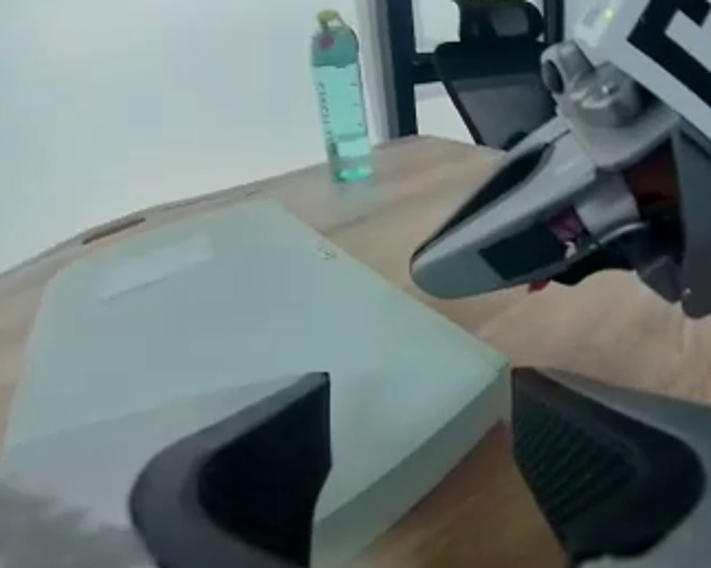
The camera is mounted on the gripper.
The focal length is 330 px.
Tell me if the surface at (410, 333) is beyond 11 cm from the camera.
Yes
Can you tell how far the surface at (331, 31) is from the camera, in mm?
Estimated at 393 mm.
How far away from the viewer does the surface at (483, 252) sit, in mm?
119 mm from the camera.
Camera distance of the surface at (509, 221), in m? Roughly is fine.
The surface at (509, 221) sits about 0.11 m away.
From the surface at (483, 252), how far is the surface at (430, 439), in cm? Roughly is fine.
The distance is about 7 cm.
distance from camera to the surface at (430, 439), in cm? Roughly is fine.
I'd say 12 cm.
